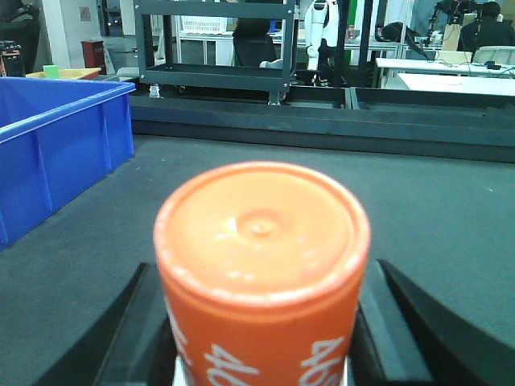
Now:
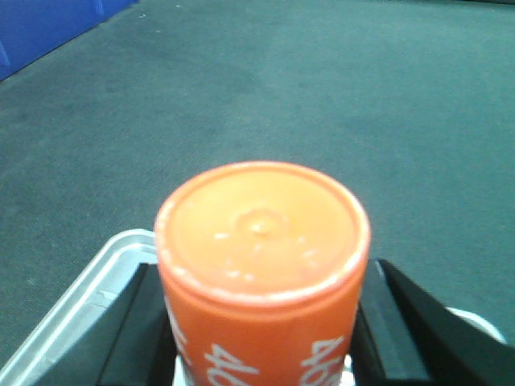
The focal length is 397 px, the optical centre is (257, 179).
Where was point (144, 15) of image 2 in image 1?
[139, 168]
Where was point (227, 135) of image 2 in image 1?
hidden
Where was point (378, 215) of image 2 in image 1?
hidden
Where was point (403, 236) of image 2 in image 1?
hidden
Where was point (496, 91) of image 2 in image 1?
[373, 217]
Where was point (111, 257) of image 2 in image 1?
hidden
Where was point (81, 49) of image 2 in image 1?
[97, 195]
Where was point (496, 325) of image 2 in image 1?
hidden
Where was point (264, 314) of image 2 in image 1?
moved
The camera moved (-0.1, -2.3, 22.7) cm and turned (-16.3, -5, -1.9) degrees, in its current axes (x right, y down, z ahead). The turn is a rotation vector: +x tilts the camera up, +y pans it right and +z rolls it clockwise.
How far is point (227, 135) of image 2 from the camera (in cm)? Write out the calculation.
Match in image 1: hidden, so can't triangulate
Depth by eye: about 37.7 cm
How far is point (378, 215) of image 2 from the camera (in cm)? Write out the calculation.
Match in image 1: hidden, so can't triangulate
Depth by eye: about 29.7 cm
